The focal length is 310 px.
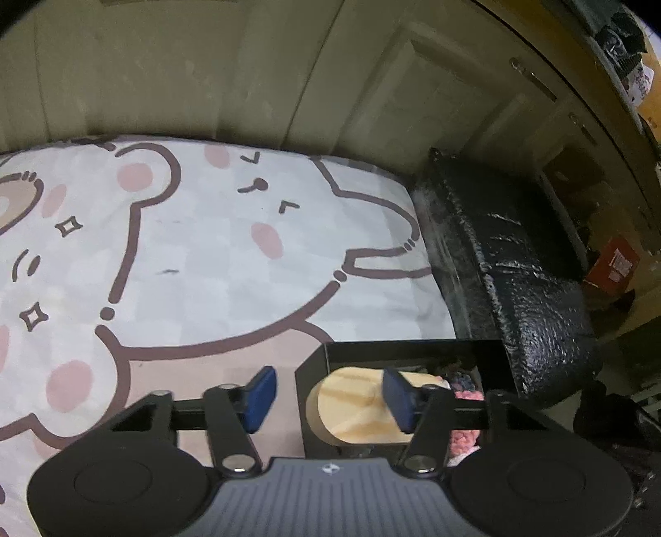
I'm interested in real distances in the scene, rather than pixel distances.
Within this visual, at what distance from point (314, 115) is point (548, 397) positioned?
1.436ft

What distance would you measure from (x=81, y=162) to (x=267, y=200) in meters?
0.25

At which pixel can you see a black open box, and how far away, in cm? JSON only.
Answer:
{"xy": [409, 350], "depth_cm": 24.6}

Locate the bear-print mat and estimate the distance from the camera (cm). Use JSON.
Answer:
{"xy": [186, 248], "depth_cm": 26.4}

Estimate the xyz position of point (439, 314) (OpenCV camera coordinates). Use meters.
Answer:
(0.129, 0.014, 0.347)

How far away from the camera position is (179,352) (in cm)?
22.3

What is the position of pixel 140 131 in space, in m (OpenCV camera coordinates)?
(-0.243, -0.220, 0.295)

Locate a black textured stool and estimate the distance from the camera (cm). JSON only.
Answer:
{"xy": [521, 281], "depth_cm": 31.3}

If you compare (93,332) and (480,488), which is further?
(93,332)

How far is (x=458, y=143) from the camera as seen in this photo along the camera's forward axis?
393 millimetres

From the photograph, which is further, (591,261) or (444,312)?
(591,261)

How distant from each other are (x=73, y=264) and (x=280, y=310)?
207 mm

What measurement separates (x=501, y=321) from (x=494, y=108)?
0.30 meters

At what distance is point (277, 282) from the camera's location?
28.6 cm

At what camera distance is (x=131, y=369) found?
20.1 cm

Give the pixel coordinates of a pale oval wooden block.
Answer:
(351, 409)

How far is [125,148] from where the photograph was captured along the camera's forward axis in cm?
27.7

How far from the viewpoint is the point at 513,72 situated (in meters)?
0.26

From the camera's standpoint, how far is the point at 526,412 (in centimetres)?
7.9

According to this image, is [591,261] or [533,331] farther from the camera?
[591,261]

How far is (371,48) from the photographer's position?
9.96 inches
